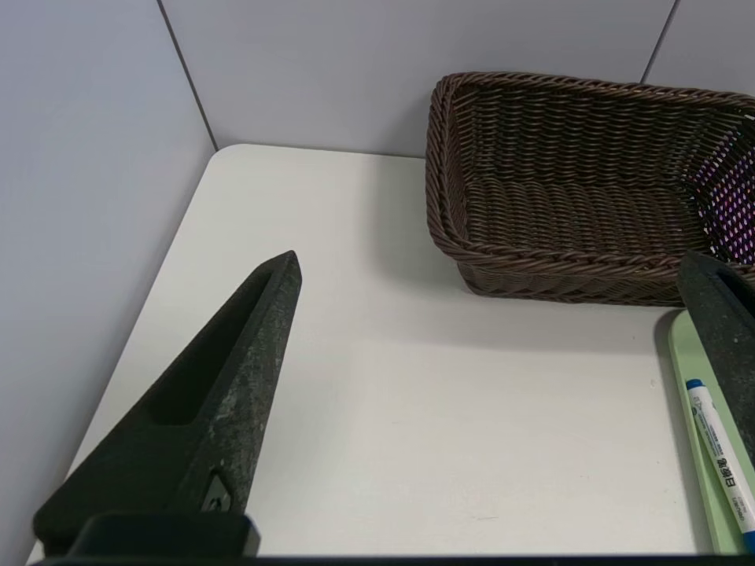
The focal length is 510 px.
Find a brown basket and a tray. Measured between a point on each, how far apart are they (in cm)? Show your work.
Brown basket: pixel (621, 181), depth ≈ 50.2 cm
Tray: pixel (684, 354), depth ≈ 40.7 cm
Gap in the image plane ≈ 15.8 cm
Depth gap = 50.2 − 40.7 = 9.5 cm
Total distance = √(gap in the image plane² + depth gap²) = √(15.8² + 9.5²) = 18.4 cm
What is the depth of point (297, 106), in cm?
48.3
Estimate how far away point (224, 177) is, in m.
0.493
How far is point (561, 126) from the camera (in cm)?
45.9
